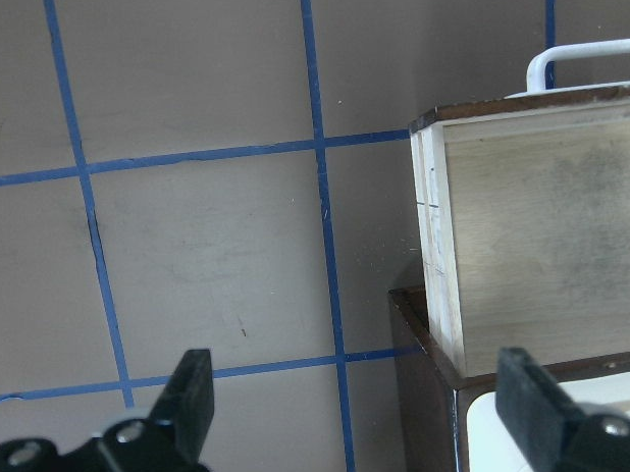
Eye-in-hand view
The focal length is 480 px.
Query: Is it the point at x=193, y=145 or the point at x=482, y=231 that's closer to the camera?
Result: The point at x=482, y=231
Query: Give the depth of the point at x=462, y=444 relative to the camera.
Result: 31.3 cm
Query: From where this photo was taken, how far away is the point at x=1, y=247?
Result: 49.1 cm
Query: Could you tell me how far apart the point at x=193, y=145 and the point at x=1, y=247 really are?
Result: 22.5 cm
